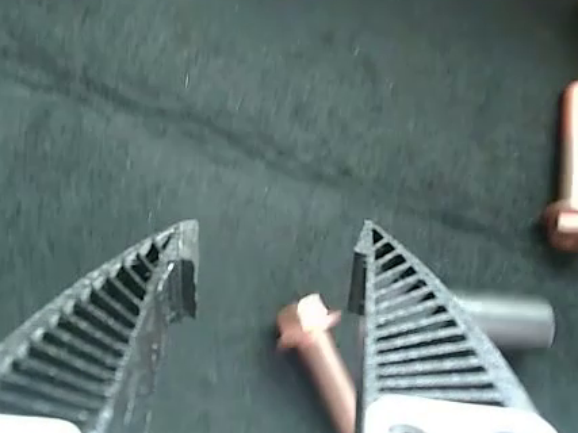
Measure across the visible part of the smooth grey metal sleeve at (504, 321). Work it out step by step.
True span: about 1.6 cm
Opposite edges: (503, 349), (505, 295)
Span in the image = sqrt((505 - 503)^2 + (349 - 295)^2) = 54 px
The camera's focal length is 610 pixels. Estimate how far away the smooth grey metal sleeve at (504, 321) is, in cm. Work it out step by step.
Depth = focal length * true span / span in the image = 610 * 1.6 / 54 = 18.1 cm
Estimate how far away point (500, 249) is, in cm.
21.7
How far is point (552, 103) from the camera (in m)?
0.257
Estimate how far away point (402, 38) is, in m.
0.256
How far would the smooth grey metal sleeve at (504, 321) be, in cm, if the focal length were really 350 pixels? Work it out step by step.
Depth = focal length * true span / span in the image = 350 * 1.6 / 54 = 10.4 cm
